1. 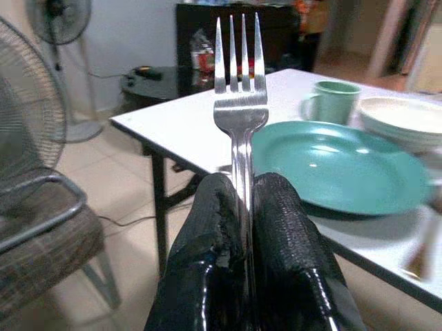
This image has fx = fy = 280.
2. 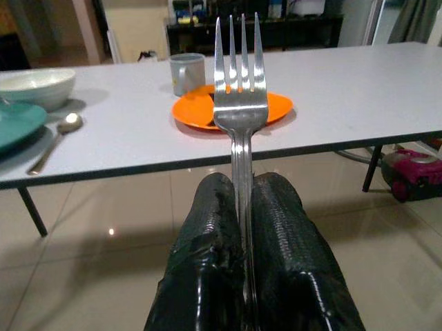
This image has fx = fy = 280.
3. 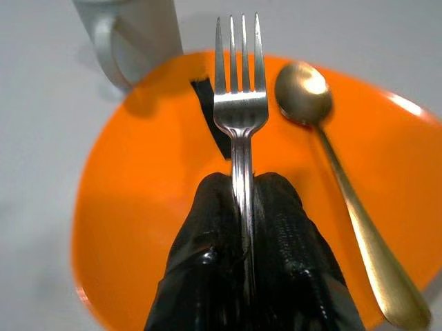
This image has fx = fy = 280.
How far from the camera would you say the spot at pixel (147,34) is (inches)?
7.8 in

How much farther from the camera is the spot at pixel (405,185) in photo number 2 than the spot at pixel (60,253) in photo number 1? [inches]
21.2 in

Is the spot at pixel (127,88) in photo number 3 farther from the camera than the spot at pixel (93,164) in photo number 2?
No

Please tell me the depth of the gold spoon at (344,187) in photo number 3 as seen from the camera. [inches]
5.8 in

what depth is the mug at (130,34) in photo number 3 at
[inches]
7.4 in

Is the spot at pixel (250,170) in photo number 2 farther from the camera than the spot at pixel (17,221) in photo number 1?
No

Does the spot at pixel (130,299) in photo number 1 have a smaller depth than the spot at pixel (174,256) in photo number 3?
No

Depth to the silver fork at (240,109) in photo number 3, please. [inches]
4.4 in

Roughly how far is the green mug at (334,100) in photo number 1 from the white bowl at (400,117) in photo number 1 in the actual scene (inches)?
5.4 in

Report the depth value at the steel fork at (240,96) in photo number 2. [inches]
5.0 in

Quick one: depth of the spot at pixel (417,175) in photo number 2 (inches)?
44.6 in

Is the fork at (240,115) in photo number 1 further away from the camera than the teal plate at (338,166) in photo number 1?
No

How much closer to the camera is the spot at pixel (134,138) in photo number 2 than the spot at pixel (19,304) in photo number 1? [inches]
6.5 in

